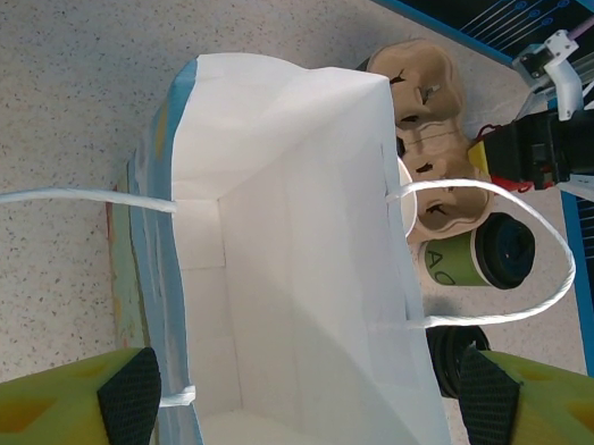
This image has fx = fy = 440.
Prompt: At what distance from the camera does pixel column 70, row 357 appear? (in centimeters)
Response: Depth: 37.1 centimeters.

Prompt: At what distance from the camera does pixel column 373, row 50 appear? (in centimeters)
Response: Depth: 63.2 centimeters.

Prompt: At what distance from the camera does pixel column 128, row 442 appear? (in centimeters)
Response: Depth: 8.1 centimeters.

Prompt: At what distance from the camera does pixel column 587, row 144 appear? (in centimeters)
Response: Depth: 37.1 centimeters.

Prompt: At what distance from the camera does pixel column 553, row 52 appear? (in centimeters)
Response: Depth: 37.5 centimeters.

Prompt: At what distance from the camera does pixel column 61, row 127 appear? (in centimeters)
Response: Depth: 40.3 centimeters.

